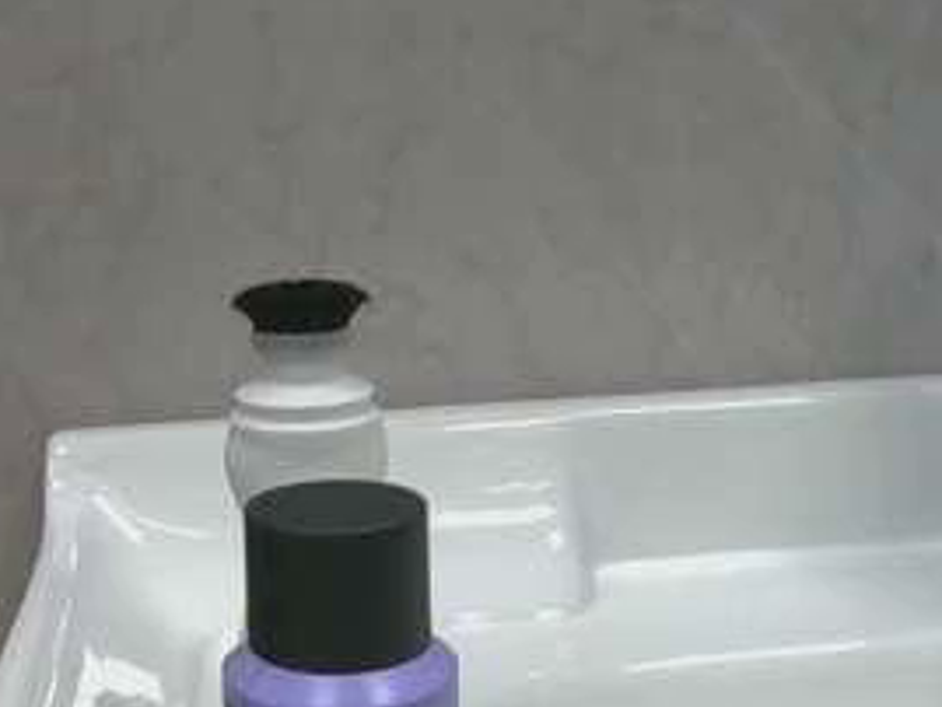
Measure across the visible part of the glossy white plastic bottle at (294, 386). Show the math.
True size: about 3.5 cm
Edge pixels: (233, 394), (366, 378)
Apparent size = sqrt((366 - 233)^2 + (394 - 378)^2) = 134 px
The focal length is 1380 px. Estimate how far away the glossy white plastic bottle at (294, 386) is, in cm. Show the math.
Distance from the camera = focal length * true size / apparent size = 1380 * 3.5 / 134 = 36.0 cm
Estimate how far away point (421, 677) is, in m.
0.247
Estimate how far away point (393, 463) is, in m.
0.562
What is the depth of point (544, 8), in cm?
55.5
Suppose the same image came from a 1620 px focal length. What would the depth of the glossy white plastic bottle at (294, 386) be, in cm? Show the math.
Distance from the camera = focal length * true size / apparent size = 1620 * 3.5 / 134 = 42.3 cm
